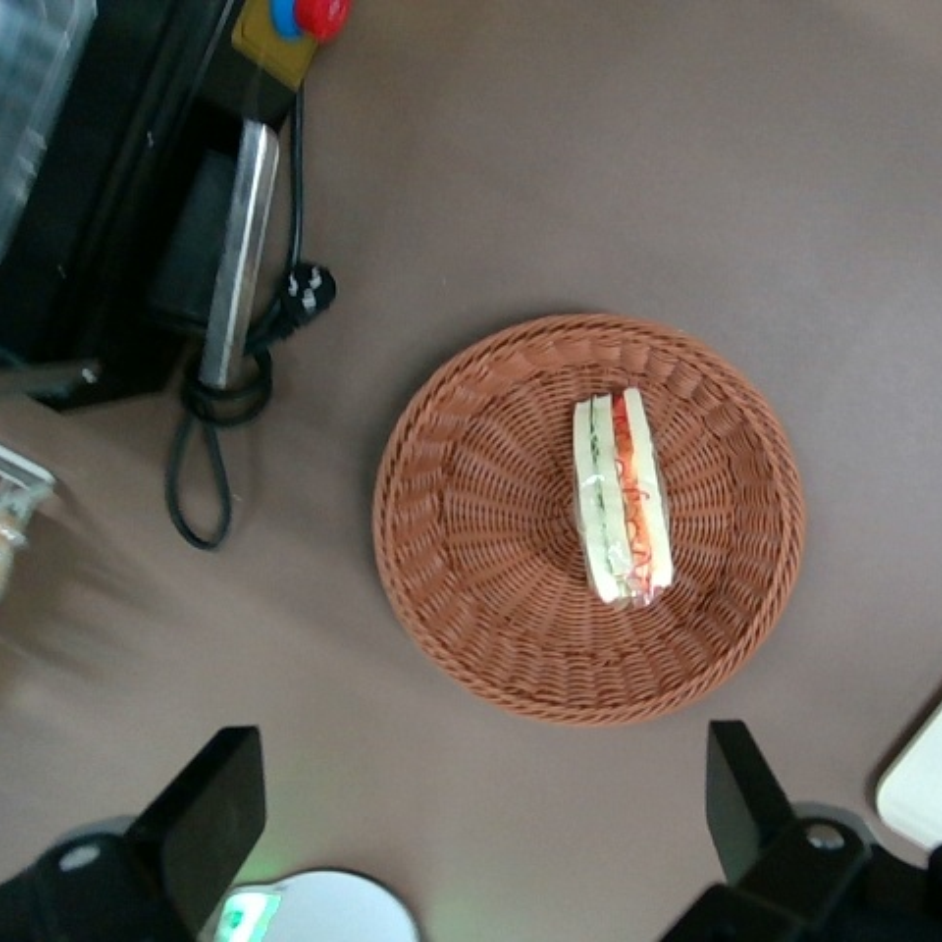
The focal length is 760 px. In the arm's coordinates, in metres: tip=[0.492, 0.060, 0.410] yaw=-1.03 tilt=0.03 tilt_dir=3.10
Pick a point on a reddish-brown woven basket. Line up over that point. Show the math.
Reddish-brown woven basket: at (475, 540)
Going straight down, the gripper lands at: (571, 460)
Error right in the image ~ -0.073 m
Error up in the image ~ -0.068 m
Image right, in the arm's axes = (cos(yaw), sin(yaw)) = (cos(-1.03), sin(-1.03)) = (0.515, -0.857)
Image up, in the arm's axes = (-sin(yaw), cos(yaw)) = (0.857, 0.515)
Move = error right * image right + error up * image up = -0.073 * (0.515, -0.857) + (-0.068) * (0.857, 0.515) = (-0.096, 0.028) m
Goal = tip + move = (0.492, 0.060) + (-0.096, 0.028) = (0.396, 0.088) m
Length of the move = sqrt((-0.096)**2 + 0.028**2) = 0.100 m
Lined up before the move (within 0.02 m)? 0.100 >= 0.02, so no
